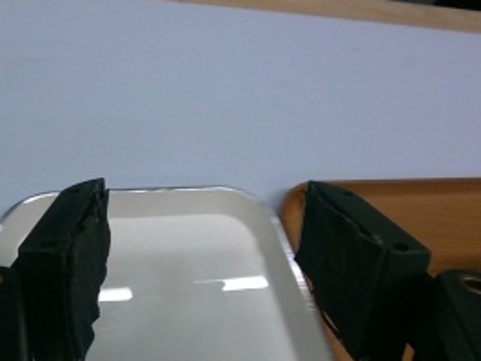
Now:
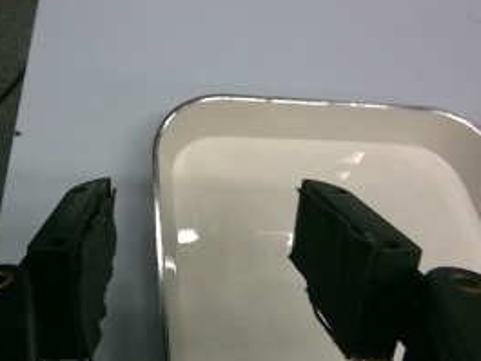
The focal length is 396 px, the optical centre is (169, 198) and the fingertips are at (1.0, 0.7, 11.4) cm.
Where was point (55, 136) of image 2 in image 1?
out of view
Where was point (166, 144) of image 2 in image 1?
[4, 239]
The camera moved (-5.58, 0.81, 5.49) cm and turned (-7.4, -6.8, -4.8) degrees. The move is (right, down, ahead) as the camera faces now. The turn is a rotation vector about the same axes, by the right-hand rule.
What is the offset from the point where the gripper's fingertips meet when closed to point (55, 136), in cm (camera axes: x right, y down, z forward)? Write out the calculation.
In image 1: out of view, so can't triangulate
Depth by eye ≈ 16.0 cm
Right of the camera = (x - centre x) × depth / focal length = (55 - 169) × 16.0 / 396 = -4.6 cm
Down from the camera = (y - centre y) × depth / focal length = (136 - 198) × 16.0 / 396 = -2.5 cm
Offset = (right, down, depth) - fingertips = (-4.6, -2.5, 16.0) - (1.0, 0.7, 11.4) = (-5.6, -3.2, 4.6) cm
Between the fingers? no
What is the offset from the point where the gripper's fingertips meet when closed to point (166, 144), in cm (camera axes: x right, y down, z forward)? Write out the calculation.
In image 1: (4, 239)
Lens distortion: small
Without the rotation = (4, 239) rotated by (7.4, 6.8, 4.8) degrees = (57, 176)
Parallax in x = 57 - 166 = -109 px
Pixels from centre = 57 - 169 = -112 px
Depth = (focal length × move right - pixels from centre × move ahead) / parallax = (396 × (-5.58) - (-112) × 5.49) / (-109) = (-2209.68 - (-614.88)) / (-109) = -1594.8 / (-109) = 14.6 cm
Right of the camera = (x - centre x) × depth / focal length = (166 - 169) × 14.6 / 396 = -0.1 cm
Down from the camera = (y - centre y) × depth / focal length = (144 - 198) × 14.6 / 396 = -2.0 cm
Offset = (right, down, depth) - fingertips = (-0.1, -2.0, 14.6) - (1.0, 0.7, 11.4) = (-1.1, -2.7, 3.2) cm
Between the fingers? no
